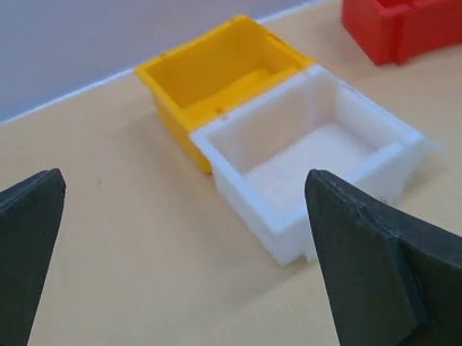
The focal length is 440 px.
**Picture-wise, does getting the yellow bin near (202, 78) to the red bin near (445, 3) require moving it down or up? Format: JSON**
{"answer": "up"}

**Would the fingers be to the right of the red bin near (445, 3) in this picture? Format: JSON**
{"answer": false}

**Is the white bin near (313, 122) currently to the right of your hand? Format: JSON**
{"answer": true}

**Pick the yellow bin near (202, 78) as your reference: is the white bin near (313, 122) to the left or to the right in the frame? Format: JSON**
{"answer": "right"}

